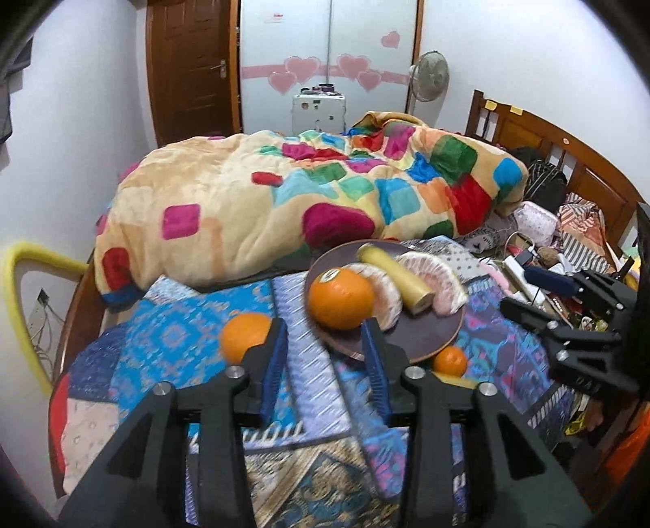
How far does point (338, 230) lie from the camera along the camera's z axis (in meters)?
0.466

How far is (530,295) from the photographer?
20.46 inches

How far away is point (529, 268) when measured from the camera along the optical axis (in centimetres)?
17.1

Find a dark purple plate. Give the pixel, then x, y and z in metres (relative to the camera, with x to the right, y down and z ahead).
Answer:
(430, 337), at (0.114, 0.082, 0.247)

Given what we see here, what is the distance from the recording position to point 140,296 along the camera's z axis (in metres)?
0.486

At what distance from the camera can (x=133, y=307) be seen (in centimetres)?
47.6

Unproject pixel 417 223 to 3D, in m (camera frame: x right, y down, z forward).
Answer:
(0.217, -0.090, 0.560)

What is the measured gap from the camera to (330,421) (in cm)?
19.3

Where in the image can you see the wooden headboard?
(548, 154)

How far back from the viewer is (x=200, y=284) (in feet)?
1.480

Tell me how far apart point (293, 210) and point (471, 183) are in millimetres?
498

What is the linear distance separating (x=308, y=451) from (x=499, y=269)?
2.382ft

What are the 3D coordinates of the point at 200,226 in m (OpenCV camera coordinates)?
(-0.256, -0.072, 0.461)

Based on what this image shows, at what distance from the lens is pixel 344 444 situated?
0.175m

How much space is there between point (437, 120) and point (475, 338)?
2.011 m

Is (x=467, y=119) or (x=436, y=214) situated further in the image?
(x=467, y=119)

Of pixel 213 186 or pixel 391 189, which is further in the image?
pixel 391 189

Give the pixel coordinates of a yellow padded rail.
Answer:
(20, 249)

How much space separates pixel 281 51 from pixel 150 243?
179.4cm

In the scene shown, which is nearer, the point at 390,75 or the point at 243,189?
the point at 243,189
